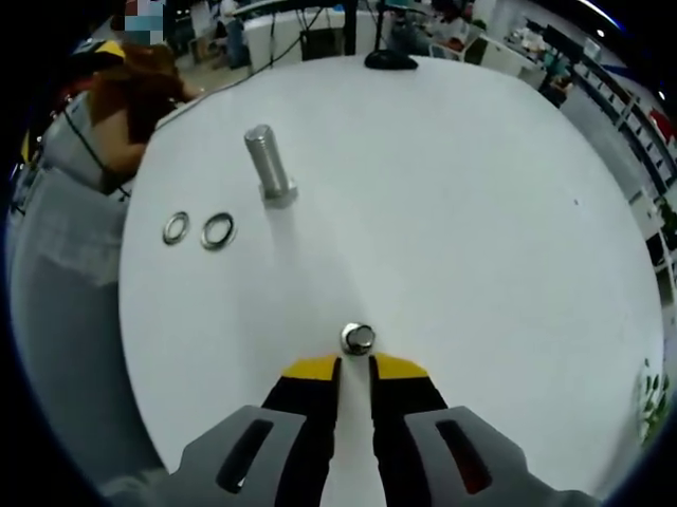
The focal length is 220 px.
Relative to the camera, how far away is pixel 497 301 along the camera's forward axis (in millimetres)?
143

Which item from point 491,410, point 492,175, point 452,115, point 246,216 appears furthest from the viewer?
point 452,115

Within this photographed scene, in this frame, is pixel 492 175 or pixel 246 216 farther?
pixel 492 175

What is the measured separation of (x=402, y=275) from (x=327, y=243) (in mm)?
57

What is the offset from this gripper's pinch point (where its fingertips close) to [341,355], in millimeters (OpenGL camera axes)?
(-7, 1, -5)

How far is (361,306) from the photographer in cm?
14.3

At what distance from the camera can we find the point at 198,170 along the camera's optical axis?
7.69 inches

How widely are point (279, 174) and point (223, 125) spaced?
183mm

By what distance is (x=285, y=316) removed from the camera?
0.140 metres

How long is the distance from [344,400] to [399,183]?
173mm

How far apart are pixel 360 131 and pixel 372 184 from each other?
7.9 cm

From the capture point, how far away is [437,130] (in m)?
0.219

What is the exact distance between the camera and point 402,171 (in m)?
0.189

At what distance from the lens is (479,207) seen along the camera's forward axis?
17.6 centimetres

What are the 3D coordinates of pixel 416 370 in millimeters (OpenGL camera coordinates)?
(30, -48, -84)

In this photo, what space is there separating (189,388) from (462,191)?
0.283 metres

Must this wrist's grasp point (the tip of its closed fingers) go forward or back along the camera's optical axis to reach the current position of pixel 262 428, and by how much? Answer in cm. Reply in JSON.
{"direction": "back", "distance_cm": 7.7}

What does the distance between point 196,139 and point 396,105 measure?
10.63 inches

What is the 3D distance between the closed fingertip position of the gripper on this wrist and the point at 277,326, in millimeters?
52

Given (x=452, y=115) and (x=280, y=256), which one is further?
(x=452, y=115)

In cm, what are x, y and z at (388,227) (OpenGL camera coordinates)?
(3.2, 2.3, -16.6)

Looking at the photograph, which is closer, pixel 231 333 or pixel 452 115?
pixel 231 333

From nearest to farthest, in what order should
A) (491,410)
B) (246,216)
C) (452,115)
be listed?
(491,410) → (246,216) → (452,115)

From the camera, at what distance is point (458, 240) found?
16.2cm

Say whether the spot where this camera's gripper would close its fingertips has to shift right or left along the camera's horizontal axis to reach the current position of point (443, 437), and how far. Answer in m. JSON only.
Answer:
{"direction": "right", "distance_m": 0.024}

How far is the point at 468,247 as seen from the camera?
0.160 m

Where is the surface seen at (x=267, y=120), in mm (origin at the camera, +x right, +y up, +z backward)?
(-96, 167, -225)
